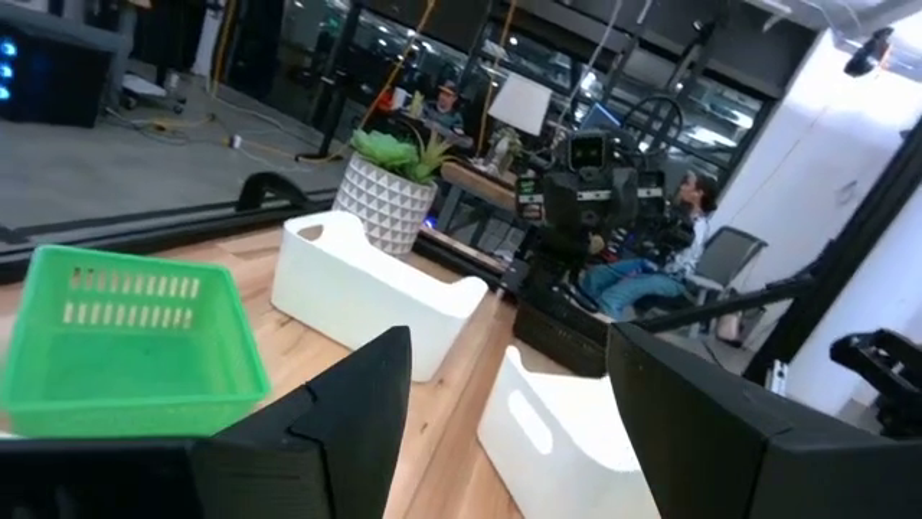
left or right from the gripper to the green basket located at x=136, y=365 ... Left
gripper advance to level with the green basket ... 6.7 in
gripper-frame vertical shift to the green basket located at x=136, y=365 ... 4.5 in down
